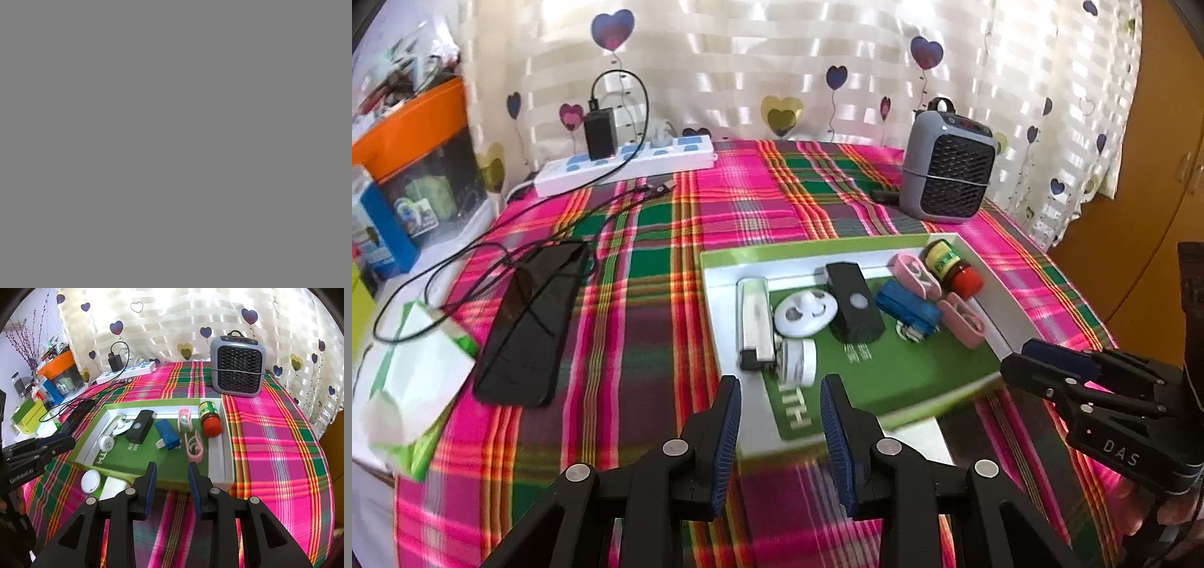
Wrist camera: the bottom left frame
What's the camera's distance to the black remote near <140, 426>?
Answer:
8.3 in.
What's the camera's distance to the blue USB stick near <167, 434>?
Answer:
7.7 in.
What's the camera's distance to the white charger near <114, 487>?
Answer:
5.7 in.
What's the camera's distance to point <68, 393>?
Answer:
18.8 in.
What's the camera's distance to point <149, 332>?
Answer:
15.4 in.
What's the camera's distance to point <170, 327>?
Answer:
14.6 in.
